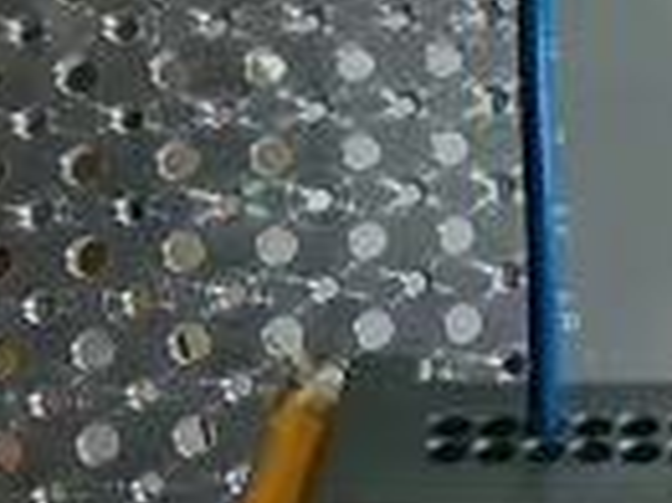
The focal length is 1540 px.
Input: Estimate the camera's range to the spot at x=448, y=269. A rough figure will do. Tell me briefly.
Output: Roughly 34 centimetres from the viewpoint.
Input: How far does the spot at x=484, y=331 lie from the point of view of this shot? A rough figure will do. Tell me briefly.
Output: Approximately 34 centimetres.
Input: From this vantage point, how far off is the spot at x=100, y=284? A rough figure will do. Answer in a sentence.
Output: I'd say 35 centimetres.
Input: Estimate how far from the lens the spot at x=274, y=89 is. A rough figure will do. Tell me briefly.
Output: Close to 35 centimetres.
Input: Please tell me the depth of the spot at x=156, y=17 as seen from the camera. A rough figure will do. Tell me briefly.
Output: Close to 35 centimetres.
Input: I'd like the distance from the camera to the spot at x=607, y=146. A rough figure will do. Tell me briefly.
Output: 35 centimetres.
Input: Looking at this photo, what's the depth of the spot at x=53, y=130? A rough figure will do. Answer in a sentence.
Output: The spot at x=53, y=130 sits about 35 centimetres away.
Input: How far are the spot at x=484, y=331 and the spot at x=53, y=130 from each other? A rough figure will do. Tell me briefly.
Output: Roughly 10 centimetres.
